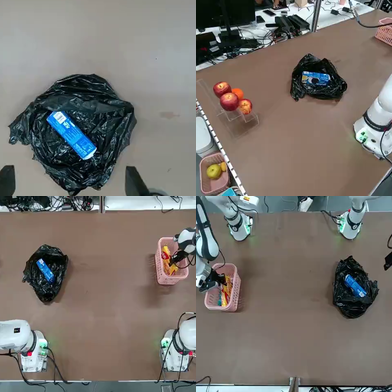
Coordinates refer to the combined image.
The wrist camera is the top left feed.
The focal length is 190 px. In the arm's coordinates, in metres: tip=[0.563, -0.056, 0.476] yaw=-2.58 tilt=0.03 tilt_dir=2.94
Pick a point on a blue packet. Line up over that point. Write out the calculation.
Blue packet: pixel (71, 135)
Going straight down, the gripper lands at: (77, 108)
Offset right in the image ≈ -0.021 m
Offset up in the image ≈ -0.097 m
Image right, in the arm's axes = (cos(yaw), sin(yaw)) = (cos(-2.58), sin(-2.58)) = (-0.846, -0.533)
Image up, in the arm's axes = (-sin(yaw), cos(yaw)) = (0.533, -0.846)
Move = offset right · image right + offset up · image up = -0.021 · (-0.846, -0.533) + (-0.097) · (0.533, -0.846) = (-0.034, 0.093) m
Goal = tip + move = (0.563, -0.056) + (-0.034, 0.093) = (0.529, 0.037) m
Length of the move = √((-0.034)² + 0.093²) = 0.099 m
Lined up to begin with (within 0.02 m)? 0.099 ≥ 0.02, so no
